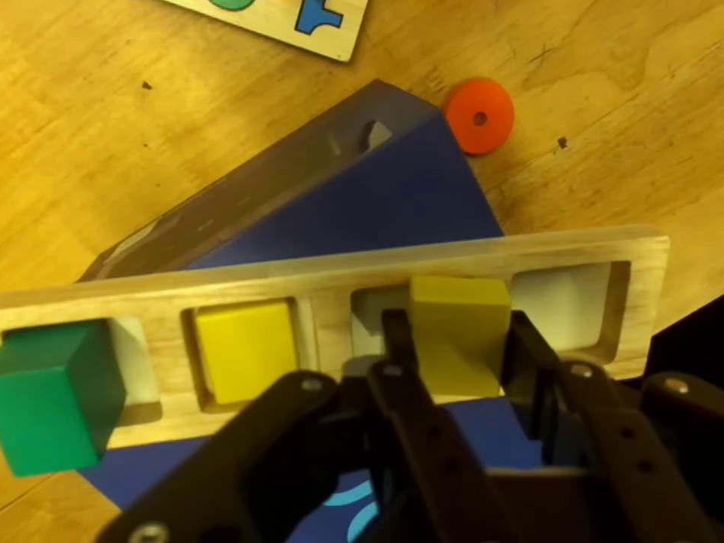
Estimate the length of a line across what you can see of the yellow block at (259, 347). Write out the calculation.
Actual span ≈ 2.9 cm
Edges: (201, 358), (294, 342)
Span in the image = √((294 - 201)² + (358 - 342)²) = 94 px
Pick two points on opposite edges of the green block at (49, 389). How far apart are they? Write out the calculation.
Actual span ≈ 4.0 cm
Edges: (40, 327), (61, 470)
Span in the image = √((61 - 40)² + (470 - 327)²) = 145 px
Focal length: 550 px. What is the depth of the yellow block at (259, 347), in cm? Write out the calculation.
Distance = focal length · actual span / span in the image = 550 · 2.9 / 94 = 17.0 cm
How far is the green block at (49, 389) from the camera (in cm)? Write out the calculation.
Distance = focal length · actual span / span in the image = 550 · 4.0 / 145 = 15.2 cm
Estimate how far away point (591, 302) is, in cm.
18.9
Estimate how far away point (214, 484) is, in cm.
9.0
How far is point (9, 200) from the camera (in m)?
0.27
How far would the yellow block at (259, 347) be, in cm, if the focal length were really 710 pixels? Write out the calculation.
Distance = focal length · actual span / span in the image = 710 · 2.9 / 94 = 21.9 cm
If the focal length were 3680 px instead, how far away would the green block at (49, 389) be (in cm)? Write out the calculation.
Distance = focal length · actual span / span in the image = 3680 · 4.0 / 145 = 101.5 cm
